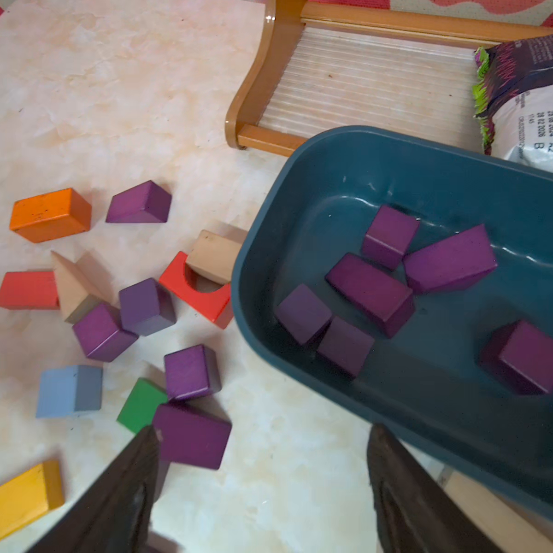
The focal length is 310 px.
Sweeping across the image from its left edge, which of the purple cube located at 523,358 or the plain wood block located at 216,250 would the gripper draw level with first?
the plain wood block
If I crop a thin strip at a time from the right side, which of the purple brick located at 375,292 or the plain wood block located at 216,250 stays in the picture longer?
the plain wood block
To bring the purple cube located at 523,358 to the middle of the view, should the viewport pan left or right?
right
